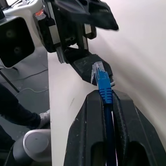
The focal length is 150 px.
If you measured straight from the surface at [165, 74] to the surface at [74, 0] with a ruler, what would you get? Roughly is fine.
~14 centimetres

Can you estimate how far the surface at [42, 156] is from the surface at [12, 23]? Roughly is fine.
~33 centimetres

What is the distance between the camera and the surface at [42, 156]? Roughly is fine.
~37 centimetres

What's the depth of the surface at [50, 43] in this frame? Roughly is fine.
~16 centimetres

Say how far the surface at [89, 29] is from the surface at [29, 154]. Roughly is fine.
~33 centimetres

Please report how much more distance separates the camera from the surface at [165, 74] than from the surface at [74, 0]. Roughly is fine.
~7 centimetres

